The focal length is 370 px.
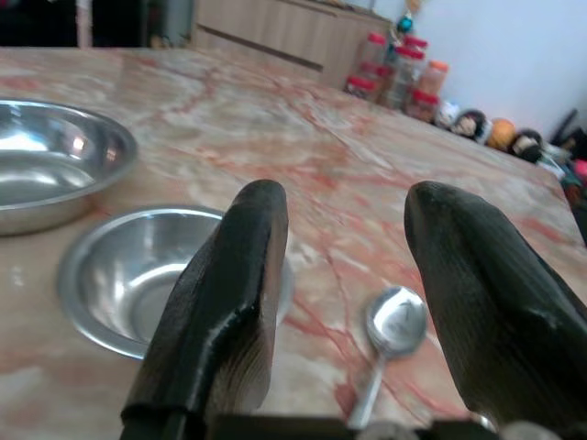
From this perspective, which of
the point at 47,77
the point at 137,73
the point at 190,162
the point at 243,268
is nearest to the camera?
the point at 243,268

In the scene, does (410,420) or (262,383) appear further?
(410,420)

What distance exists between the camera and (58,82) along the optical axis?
49.0 cm

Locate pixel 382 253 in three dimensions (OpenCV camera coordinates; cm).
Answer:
(8.0, 3.3, 32.7)

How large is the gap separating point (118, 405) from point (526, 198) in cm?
59.6

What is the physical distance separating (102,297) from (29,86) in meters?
0.40

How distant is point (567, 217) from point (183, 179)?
53.1 cm

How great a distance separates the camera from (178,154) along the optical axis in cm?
39.4

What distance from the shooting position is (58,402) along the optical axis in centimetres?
16.5

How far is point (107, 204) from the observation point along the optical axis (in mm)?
284

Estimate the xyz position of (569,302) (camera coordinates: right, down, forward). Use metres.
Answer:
(0.043, 0.014, 0.058)

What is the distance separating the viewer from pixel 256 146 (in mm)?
465

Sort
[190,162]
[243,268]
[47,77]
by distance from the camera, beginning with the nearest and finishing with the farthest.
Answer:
[243,268]
[190,162]
[47,77]

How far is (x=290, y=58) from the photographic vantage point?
1187 mm

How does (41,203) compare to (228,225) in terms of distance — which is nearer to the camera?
(228,225)

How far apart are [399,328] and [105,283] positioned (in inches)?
6.93

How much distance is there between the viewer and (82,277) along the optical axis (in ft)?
0.60

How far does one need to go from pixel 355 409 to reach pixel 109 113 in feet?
1.38

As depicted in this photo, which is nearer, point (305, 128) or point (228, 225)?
point (228, 225)

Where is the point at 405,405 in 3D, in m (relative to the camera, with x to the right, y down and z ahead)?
(0.063, 0.105, 0.204)

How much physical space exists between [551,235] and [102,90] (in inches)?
24.34

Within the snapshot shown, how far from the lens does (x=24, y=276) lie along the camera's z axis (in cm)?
21.7

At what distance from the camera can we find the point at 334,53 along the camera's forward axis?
1.15m
